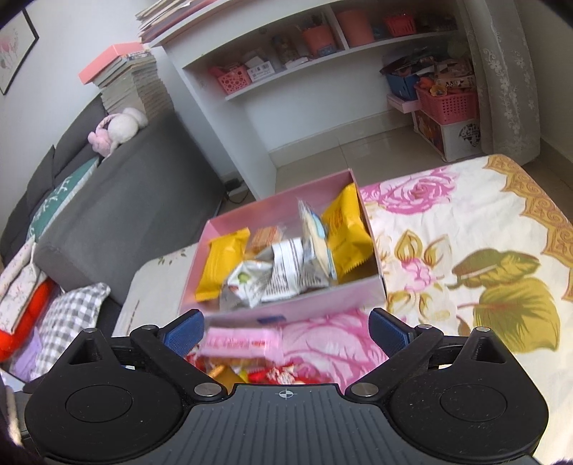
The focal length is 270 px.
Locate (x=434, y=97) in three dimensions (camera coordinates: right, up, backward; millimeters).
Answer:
(462, 470, -645)

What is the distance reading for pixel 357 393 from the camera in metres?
0.053

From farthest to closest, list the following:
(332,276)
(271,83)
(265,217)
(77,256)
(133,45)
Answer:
(271,83) > (133,45) > (77,256) > (265,217) > (332,276)

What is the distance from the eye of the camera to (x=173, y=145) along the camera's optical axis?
2.973 ft

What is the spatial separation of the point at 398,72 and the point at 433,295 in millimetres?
951

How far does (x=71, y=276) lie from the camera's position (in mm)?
488

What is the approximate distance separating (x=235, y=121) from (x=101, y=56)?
0.595m

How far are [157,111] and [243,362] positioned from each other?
0.988m

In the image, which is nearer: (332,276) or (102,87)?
(332,276)

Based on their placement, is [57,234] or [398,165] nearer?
[57,234]

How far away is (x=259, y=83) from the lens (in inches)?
32.58

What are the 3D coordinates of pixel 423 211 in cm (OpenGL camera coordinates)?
(17.9, 4.8, -31.8)

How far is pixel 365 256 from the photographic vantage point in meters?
0.266

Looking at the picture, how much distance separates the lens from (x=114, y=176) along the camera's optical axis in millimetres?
613

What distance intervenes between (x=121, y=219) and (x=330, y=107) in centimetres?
95.4

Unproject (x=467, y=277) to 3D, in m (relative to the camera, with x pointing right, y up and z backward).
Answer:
(0.189, -0.031, -0.234)

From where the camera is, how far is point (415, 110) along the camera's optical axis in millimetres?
845

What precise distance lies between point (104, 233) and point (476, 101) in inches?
45.56

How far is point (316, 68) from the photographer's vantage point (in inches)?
36.88

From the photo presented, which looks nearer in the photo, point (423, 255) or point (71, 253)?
point (423, 255)

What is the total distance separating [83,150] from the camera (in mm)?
790

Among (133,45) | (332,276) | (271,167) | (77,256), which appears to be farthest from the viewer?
(271,167)

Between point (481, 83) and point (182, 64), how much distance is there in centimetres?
85.7
